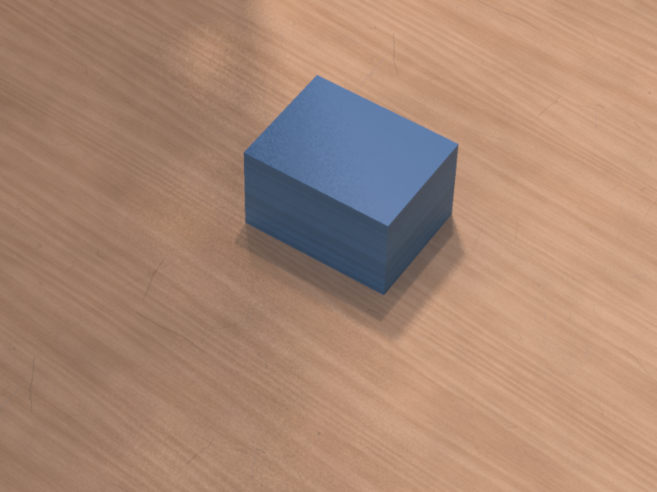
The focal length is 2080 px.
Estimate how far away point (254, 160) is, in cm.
68.4
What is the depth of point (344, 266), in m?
0.695
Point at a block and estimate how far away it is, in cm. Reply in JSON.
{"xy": [350, 184], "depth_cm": 67.7}
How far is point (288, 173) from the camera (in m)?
0.679
